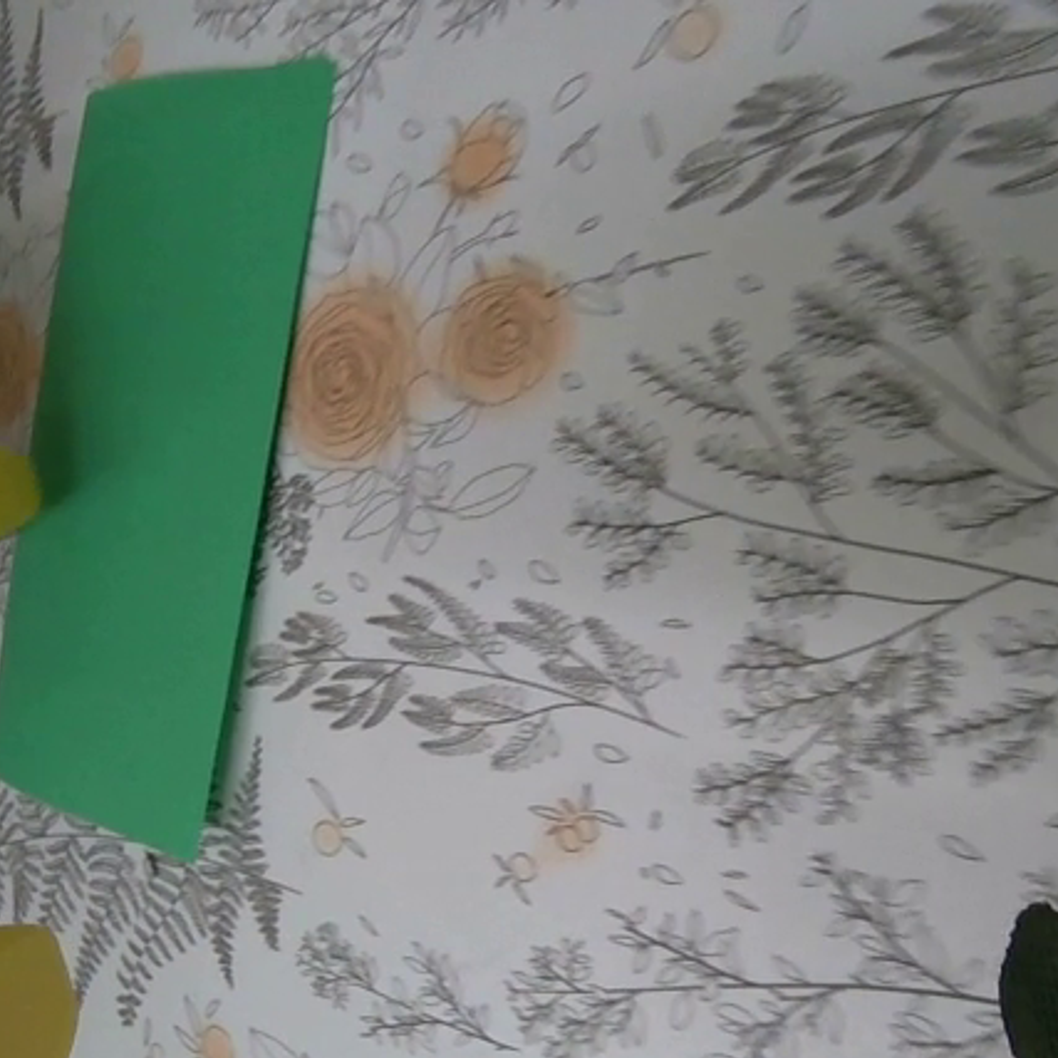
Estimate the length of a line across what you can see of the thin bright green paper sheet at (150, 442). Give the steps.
True size ≈ 19.9 cm
Edge pixels: (87, 818), (213, 73)
Size in the image = √((213 - 87)² + (818 - 73)²) = 756 px
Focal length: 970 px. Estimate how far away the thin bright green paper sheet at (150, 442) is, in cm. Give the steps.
Distance from the camera = focal length × true size / size in the image = 970 × 19.9 / 756 = 25.5 cm
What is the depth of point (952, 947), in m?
0.148
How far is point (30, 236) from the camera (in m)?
0.287
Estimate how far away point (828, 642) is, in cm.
15.9
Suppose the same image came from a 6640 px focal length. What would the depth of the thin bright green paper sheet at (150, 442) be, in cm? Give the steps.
Distance from the camera = focal length × true size / size in the image = 6640 × 19.9 / 756 = 174.8 cm
